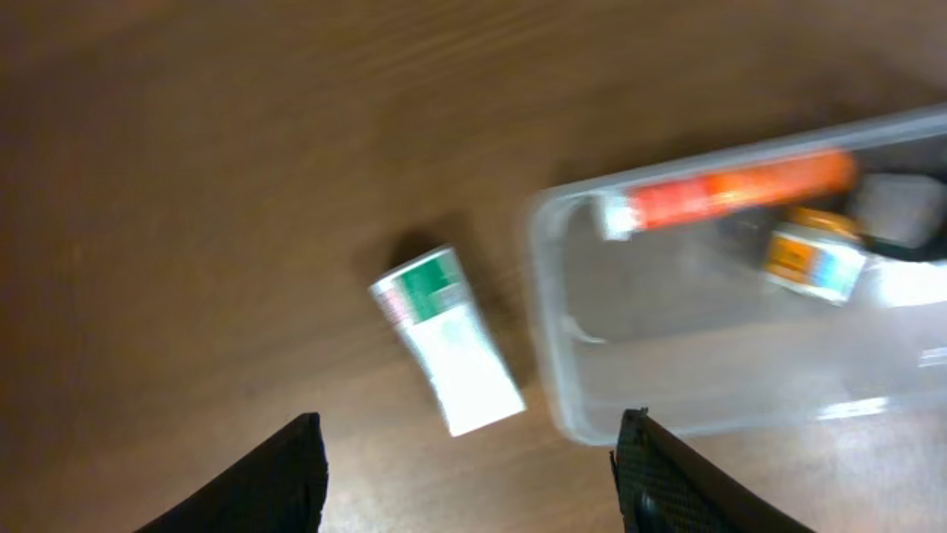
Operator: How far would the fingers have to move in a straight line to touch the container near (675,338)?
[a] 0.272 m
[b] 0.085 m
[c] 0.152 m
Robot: a
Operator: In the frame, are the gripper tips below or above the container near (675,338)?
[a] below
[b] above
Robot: a
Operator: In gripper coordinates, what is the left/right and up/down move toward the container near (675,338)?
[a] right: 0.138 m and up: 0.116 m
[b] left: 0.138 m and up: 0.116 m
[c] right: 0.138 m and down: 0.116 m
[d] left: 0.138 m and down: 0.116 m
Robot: c
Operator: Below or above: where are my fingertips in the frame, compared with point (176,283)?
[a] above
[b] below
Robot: b
